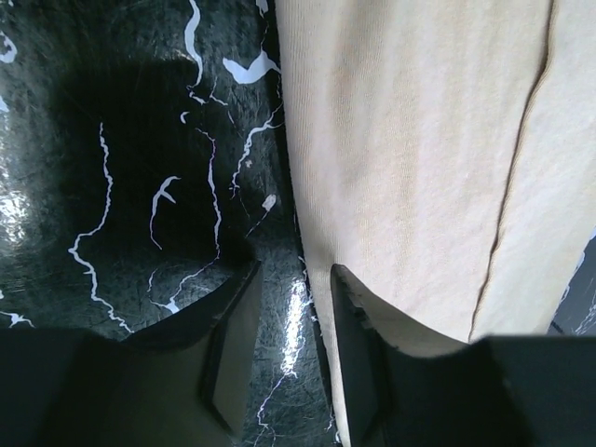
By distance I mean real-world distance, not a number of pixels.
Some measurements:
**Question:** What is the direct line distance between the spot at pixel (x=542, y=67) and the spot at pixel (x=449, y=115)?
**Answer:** Around 0.060 m, point to point.

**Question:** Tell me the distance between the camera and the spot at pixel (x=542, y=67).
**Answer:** Its depth is about 0.169 m.

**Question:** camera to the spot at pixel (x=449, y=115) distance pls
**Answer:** I'd say 0.153 m.

